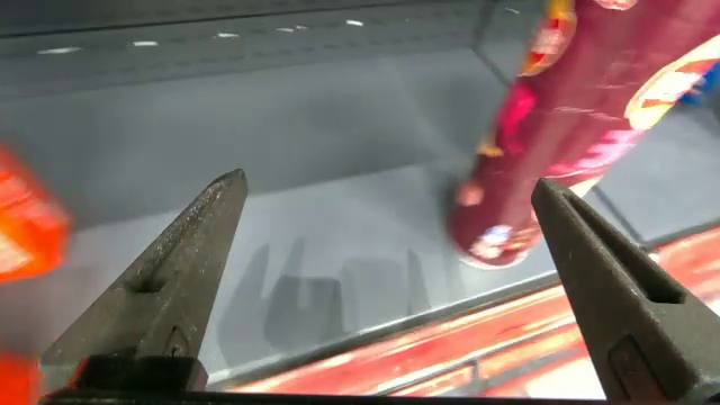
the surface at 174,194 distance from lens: 28.0 centimeters
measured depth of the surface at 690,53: 14.2 centimeters
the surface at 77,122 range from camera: 30.9 centimeters
